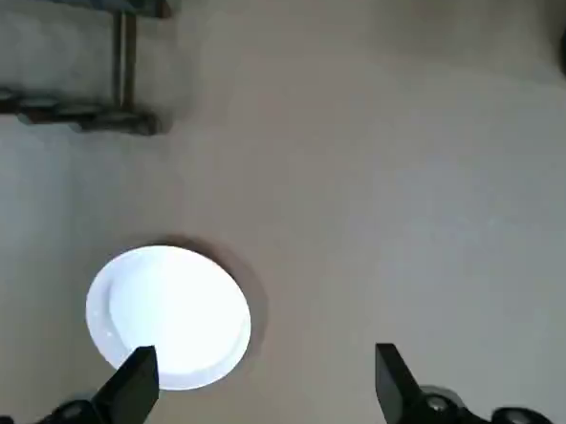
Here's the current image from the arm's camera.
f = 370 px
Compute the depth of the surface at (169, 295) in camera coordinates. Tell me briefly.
16.6 inches from the camera.

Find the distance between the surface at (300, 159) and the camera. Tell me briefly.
That's 14.8 inches.

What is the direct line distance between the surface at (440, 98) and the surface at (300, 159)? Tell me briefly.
roughly 5.8 inches

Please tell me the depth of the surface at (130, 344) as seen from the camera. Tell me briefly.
About 17.4 inches.

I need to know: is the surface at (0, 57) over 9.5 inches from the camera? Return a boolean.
true

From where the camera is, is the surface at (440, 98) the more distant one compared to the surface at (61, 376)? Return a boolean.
false

